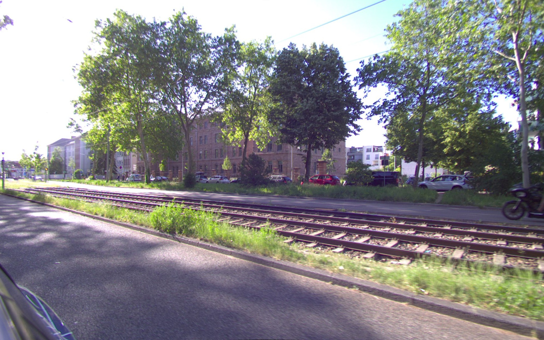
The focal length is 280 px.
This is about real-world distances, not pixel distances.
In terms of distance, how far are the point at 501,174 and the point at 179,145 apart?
35.7 meters

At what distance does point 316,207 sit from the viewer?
1481 cm

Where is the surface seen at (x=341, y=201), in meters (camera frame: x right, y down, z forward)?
(4.92, 2.11, 18.87)

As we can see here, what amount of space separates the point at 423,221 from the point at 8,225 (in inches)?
542

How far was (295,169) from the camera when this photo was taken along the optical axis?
5073 centimetres

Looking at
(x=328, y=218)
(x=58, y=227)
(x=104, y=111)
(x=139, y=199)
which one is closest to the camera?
(x=58, y=227)

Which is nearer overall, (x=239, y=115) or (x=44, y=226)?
(x=44, y=226)

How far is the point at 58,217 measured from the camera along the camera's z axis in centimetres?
1080

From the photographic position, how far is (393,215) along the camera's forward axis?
10.7 m

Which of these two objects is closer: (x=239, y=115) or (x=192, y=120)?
(x=239, y=115)

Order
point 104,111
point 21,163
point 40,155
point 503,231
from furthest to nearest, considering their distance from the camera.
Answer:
point 21,163
point 40,155
point 104,111
point 503,231

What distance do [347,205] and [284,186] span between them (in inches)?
395

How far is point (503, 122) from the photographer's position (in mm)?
30270

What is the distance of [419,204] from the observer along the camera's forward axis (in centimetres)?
1606

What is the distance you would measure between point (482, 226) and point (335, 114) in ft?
52.6

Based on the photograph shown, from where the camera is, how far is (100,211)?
10172mm

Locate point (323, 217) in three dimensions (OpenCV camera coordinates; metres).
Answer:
(2.26, 1.88, 11.37)

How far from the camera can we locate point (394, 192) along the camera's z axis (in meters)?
19.5

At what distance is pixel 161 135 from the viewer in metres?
40.8

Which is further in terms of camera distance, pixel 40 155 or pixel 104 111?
pixel 40 155

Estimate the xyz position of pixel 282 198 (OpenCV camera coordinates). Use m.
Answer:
(1.18, 2.25, 22.01)

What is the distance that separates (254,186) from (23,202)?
18544mm

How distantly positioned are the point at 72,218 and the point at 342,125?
2183 centimetres
